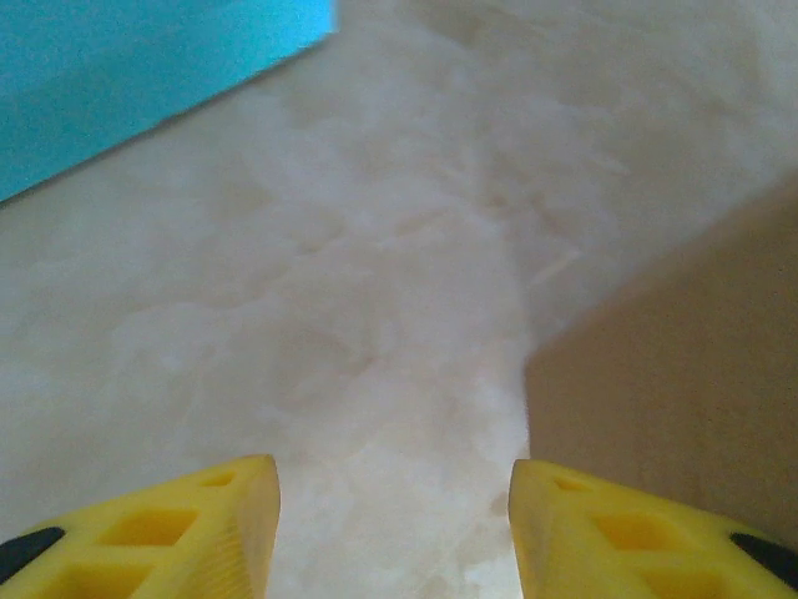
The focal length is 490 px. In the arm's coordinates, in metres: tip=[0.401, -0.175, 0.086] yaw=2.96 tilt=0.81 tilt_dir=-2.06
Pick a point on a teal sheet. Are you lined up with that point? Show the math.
Teal sheet: pixel (126, 75)
Going straight down, the gripper lands at: (329, 472)
Error right in the image ≈ -0.071 m
Error up in the image ≈ 0.114 m
Image right, in the arm's axes = (cos(yaw), sin(yaw)) = (cos(2.96), sin(2.96)) = (-0.984, 0.181)
Image up, in the arm's axes = (-sin(yaw), cos(yaw)) = (-0.181, -0.984)
Move = error right · image right + error up · image up = -0.071 · (-0.984, 0.181) + 0.114 · (-0.181, -0.984) = (0.049, -0.125) m
New position = tip + move = (0.401, -0.175) + (0.049, -0.125) = (0.450, -0.300) m
Distance to move = √(0.049² + (-0.125)²) = 0.134 m
Lined up (within 0.02 m)? 0.134 ≥ 0.02, so no
